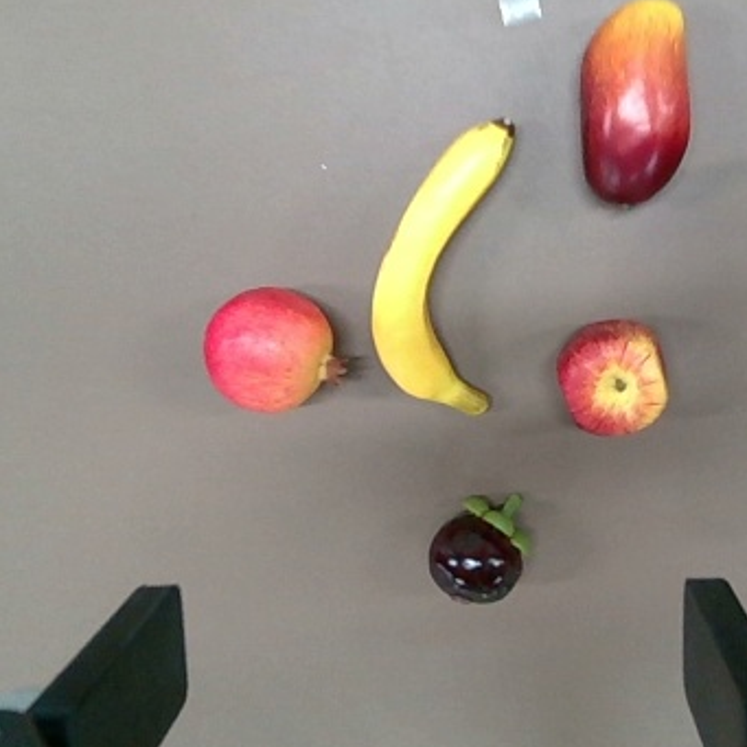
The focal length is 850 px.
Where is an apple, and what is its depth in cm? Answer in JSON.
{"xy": [610, 369], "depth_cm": 50.4}
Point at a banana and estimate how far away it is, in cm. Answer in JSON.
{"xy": [469, 167], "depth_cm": 51.0}
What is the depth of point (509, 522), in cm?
55.7
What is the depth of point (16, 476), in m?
0.59
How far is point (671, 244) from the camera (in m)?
0.55
